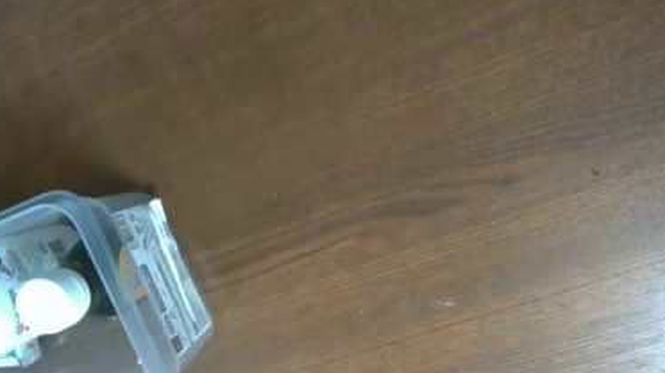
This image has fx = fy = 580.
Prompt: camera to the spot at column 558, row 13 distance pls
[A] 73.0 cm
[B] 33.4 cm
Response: B

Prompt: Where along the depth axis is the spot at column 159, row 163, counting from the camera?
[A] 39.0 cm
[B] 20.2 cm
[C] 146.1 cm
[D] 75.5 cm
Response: A

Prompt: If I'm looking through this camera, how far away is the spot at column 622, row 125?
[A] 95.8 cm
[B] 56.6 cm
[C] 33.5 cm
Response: C

